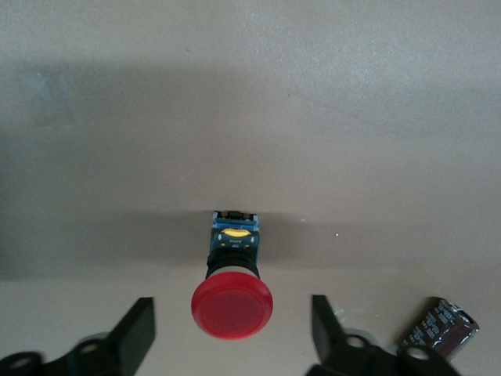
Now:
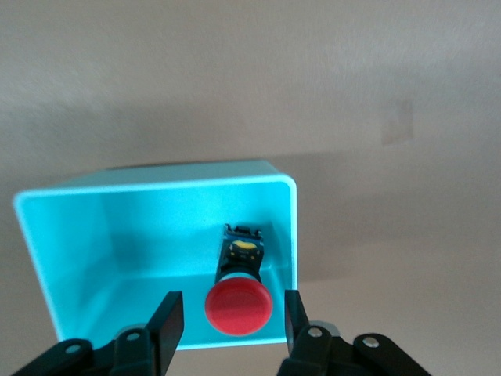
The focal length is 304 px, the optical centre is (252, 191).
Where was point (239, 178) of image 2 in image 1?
out of view
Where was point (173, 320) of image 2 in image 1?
on the gripper
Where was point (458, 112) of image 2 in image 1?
[128, 98]
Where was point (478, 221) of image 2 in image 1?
[179, 236]
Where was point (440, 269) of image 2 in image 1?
[143, 285]
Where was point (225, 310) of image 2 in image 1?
moved
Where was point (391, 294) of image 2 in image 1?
[88, 306]
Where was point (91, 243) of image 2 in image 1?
out of view
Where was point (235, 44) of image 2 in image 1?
out of view
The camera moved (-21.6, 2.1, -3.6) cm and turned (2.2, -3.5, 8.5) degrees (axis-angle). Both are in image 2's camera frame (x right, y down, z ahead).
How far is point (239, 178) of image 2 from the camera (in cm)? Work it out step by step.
Match in image 1: out of view, so can't triangulate
Depth ≈ 15.2 cm
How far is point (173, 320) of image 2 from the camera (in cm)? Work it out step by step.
Match in image 1: it moves with the camera, so can't triangulate
Depth ≈ 14.2 cm
